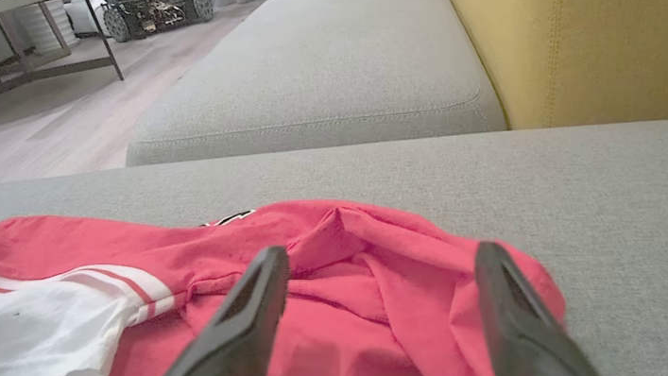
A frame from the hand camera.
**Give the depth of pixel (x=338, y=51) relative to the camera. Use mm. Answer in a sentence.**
Pixel (x=338, y=51) appears at a camera distance of 780 millimetres.

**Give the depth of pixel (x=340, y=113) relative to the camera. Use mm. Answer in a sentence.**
Pixel (x=340, y=113) appears at a camera distance of 644 millimetres.

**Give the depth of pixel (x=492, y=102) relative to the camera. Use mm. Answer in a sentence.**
Pixel (x=492, y=102) appears at a camera distance of 649 millimetres.

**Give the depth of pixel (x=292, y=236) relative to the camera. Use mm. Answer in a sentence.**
Pixel (x=292, y=236) appears at a camera distance of 287 millimetres.

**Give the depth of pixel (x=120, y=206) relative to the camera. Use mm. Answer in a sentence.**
Pixel (x=120, y=206) appears at a camera distance of 438 millimetres.

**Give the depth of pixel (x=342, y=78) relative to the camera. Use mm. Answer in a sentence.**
Pixel (x=342, y=78) appears at a camera distance of 696 millimetres.

